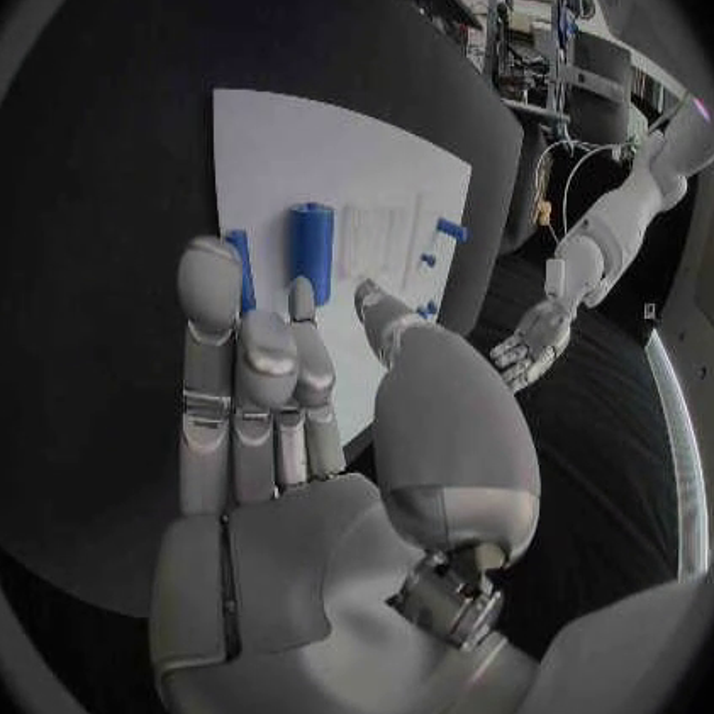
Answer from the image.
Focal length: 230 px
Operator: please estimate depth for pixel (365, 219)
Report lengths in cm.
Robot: 21.3
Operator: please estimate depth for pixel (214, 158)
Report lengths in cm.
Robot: 10.3
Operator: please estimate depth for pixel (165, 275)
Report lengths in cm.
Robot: 11.4
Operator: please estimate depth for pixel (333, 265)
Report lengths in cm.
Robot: 21.4
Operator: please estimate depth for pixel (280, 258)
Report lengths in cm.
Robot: 17.1
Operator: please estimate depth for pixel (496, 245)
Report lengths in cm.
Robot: 61.2
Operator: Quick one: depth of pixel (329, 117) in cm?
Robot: 14.2
